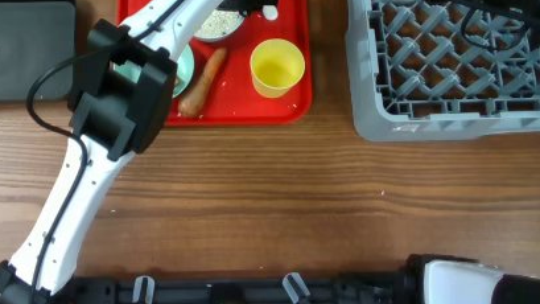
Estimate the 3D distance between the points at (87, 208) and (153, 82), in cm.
17.9
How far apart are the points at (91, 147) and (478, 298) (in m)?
0.398
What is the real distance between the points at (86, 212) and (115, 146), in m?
0.096
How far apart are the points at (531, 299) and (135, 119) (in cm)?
35.9
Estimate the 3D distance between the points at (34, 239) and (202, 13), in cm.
31.0
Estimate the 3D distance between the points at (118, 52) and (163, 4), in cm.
6.7
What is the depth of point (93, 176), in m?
0.628
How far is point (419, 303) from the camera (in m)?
0.693
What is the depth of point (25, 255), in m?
0.671
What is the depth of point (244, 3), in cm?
84.7
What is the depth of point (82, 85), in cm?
59.9
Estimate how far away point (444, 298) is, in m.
0.637
